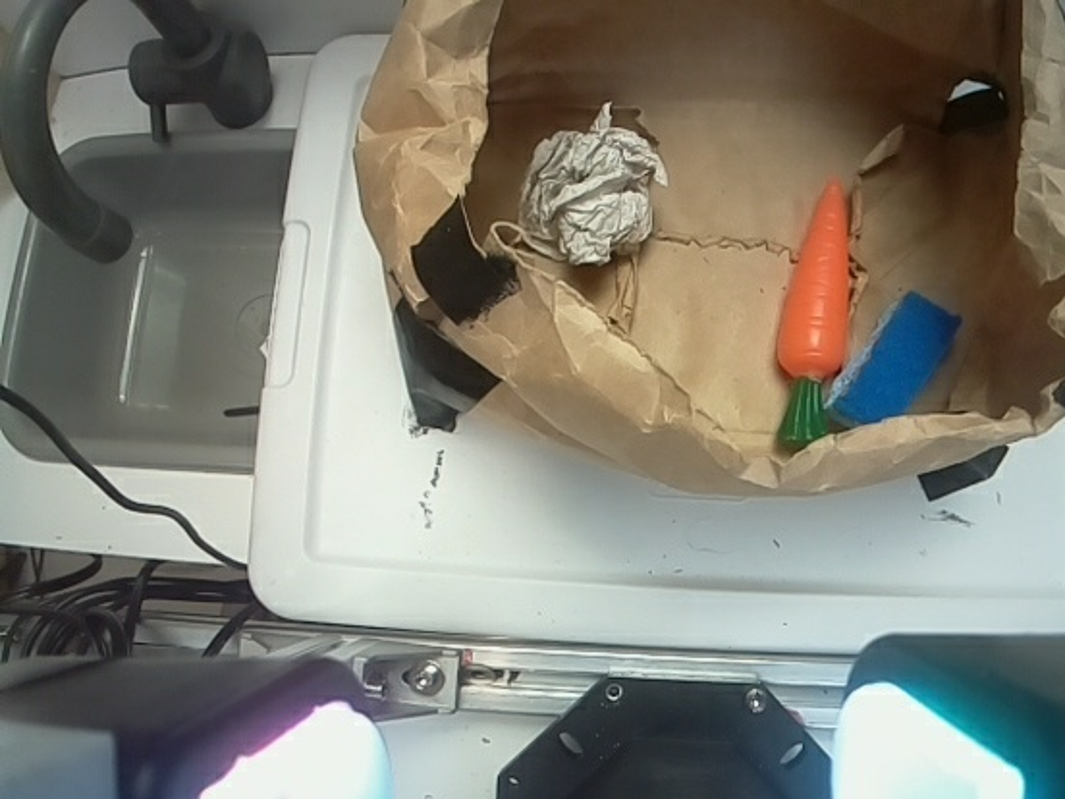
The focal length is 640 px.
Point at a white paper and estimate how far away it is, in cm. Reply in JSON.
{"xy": [591, 192], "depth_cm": 26.6}
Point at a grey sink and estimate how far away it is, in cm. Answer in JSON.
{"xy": [137, 290], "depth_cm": 37.7}
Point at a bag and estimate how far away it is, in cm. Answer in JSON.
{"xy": [577, 377], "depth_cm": 17.7}
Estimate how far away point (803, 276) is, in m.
0.288
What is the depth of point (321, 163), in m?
0.316
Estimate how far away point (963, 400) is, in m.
0.275
